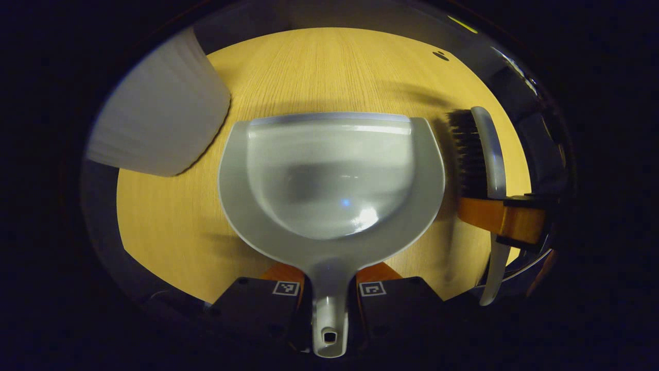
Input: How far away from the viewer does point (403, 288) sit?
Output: 2.7 inches.
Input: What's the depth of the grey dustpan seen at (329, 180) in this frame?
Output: 6.0 inches.
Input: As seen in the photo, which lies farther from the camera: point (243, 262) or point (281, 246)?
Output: Point (243, 262).
